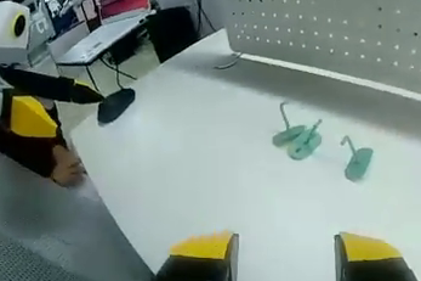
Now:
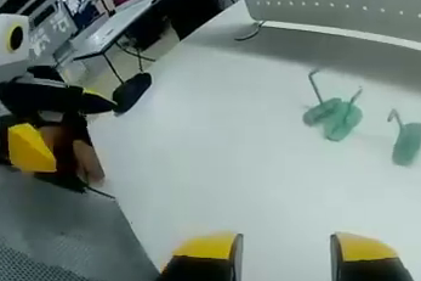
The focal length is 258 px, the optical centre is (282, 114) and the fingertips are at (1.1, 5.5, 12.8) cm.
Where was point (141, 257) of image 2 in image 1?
[132, 259]
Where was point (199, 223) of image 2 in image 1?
[182, 227]
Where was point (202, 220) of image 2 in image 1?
[185, 225]
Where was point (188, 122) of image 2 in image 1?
[171, 138]
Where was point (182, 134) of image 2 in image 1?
[165, 148]
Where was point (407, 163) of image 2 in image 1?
[357, 181]
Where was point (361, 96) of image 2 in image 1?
[321, 124]
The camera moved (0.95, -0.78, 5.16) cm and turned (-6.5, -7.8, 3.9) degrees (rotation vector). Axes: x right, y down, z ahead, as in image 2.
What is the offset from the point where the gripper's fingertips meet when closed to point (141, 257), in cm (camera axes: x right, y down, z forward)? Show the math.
Match in image 1: (132, 259)
Lens distortion: too large to triangulate
Estimated depth ≈ 20.0 cm
Right of the camera ≈ -14.2 cm
Down from the camera ≈ 14.4 cm
From the fingertips = (right, down, depth) − fingertips = (-14.2, 14.4, 20.0) − (1.1, 5.5, 12.8) = (-15.3, 8.9, 7.2) cm
Would closing now pinch that exact spot? no
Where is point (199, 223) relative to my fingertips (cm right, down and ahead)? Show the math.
Match in image 1: (182, 227)
Lens distortion: too large to triangulate
Estimated depth ≈ 21.5 cm
Right of the camera ≈ -7.7 cm
Down from the camera ≈ 10.1 cm
From the fingertips = (right, down, depth) − fingertips = (-7.7, 10.1, 21.5) − (1.1, 5.5, 12.8) = (-8.8, 4.6, 8.7) cm
Would closing now pinch that exact spot? no
